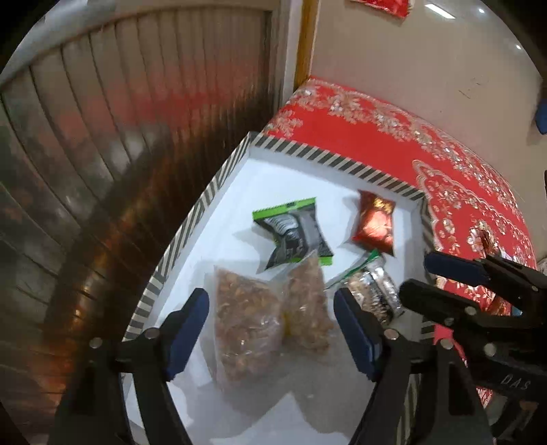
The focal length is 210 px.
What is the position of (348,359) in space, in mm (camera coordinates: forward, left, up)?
(136, -62, -99)

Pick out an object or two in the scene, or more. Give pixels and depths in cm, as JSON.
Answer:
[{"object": "striped tray", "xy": [191, 219], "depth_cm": 16.0}, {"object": "ribbed metal shutter", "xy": [120, 120], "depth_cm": 10.7}, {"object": "red flowered cloth", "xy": [410, 144], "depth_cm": 32.0}]

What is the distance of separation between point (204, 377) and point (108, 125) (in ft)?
0.641

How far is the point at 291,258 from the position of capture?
156 millimetres

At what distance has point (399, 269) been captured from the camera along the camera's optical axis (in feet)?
0.589

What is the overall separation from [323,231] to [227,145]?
0.206 metres

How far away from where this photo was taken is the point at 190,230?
163 mm

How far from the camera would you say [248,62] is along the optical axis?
244 millimetres

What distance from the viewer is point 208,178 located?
0.277 m

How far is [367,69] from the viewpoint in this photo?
15.53 inches

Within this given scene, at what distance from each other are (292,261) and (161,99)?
0.588 ft

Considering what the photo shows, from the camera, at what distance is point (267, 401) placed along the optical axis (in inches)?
4.64

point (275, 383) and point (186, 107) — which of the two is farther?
point (186, 107)

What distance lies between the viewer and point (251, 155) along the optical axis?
238 millimetres

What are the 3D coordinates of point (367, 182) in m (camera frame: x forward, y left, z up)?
(0.214, -0.110, 0.057)

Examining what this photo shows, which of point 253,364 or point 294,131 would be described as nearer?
point 253,364

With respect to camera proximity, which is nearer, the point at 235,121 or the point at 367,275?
the point at 367,275

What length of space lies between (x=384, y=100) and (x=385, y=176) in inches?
17.60
